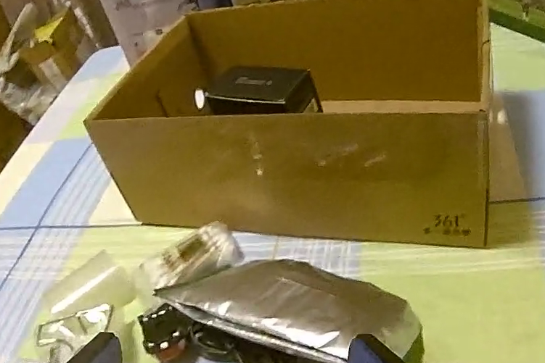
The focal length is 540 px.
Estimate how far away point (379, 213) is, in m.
0.411
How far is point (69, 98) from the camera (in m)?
0.823
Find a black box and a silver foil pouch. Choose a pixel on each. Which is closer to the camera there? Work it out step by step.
Black box: pixel (242, 90), depth ≈ 42.2 cm
Silver foil pouch: pixel (302, 309), depth ≈ 34.7 cm
Compare the depths: 34.7 < 42.2
Answer: silver foil pouch
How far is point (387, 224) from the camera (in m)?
0.416
